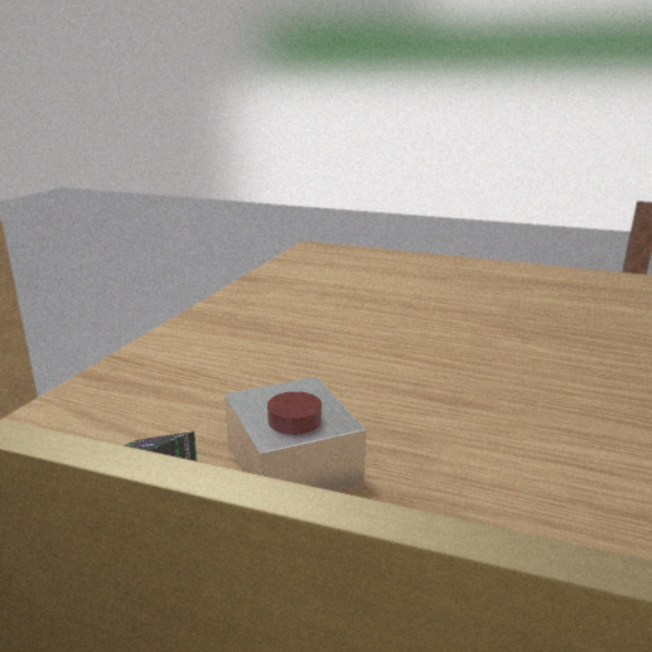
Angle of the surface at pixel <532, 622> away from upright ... 0 deg
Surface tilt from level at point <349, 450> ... 90 deg
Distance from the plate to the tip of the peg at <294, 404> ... 1 centimetre
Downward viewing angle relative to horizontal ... 22 deg
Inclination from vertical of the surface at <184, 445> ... 0 deg
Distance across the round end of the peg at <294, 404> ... 3 centimetres
